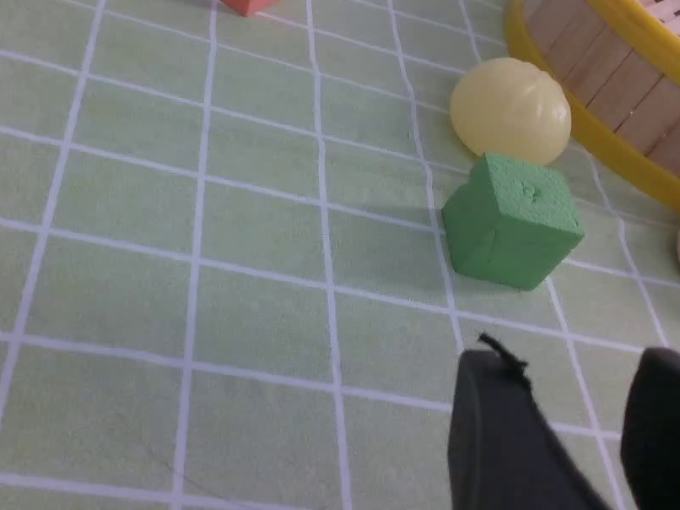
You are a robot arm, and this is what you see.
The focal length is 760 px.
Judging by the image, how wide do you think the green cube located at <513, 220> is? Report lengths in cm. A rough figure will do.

approx. 5 centimeters

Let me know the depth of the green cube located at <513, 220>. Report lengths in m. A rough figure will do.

approx. 0.26 meters

